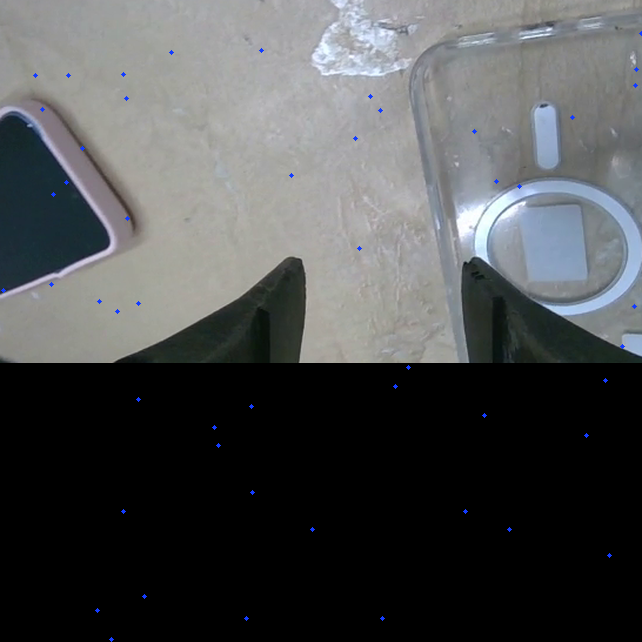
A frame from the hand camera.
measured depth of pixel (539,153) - 153 mm.
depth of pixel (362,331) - 223 mm.
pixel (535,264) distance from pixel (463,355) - 57 mm.
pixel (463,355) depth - 204 mm.
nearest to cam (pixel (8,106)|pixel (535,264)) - Pixel (535,264).
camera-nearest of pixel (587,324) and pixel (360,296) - Pixel (587,324).
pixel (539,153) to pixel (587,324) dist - 71 mm.
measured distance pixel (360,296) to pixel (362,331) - 20 mm.
